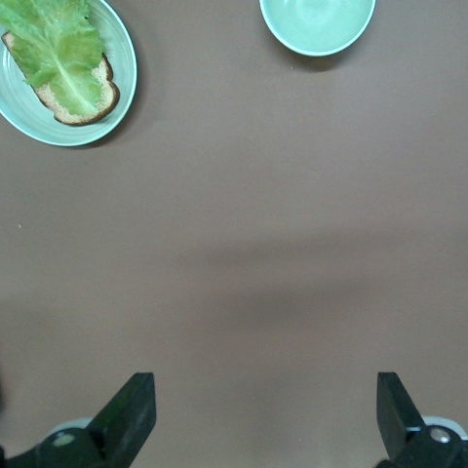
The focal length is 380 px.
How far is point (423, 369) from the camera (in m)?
0.59
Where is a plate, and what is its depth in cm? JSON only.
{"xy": [13, 97], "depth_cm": 50.0}
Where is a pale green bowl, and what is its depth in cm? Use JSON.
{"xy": [317, 28], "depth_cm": 48.1}
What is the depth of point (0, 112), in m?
0.52
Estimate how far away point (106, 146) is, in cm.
52.4
